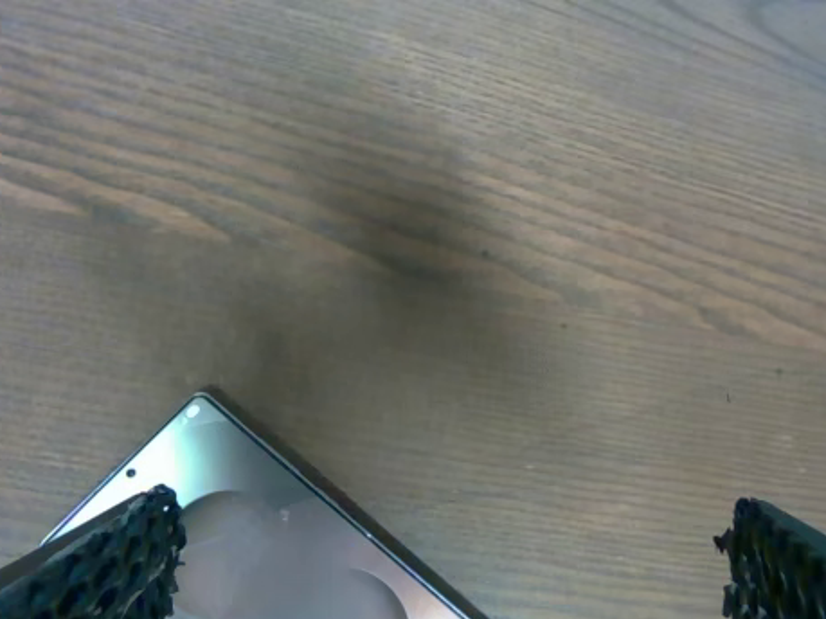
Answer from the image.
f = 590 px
How far are the gripper fingertips from the phone located at x=296, y=574?
Answer: It's 0.160 metres.
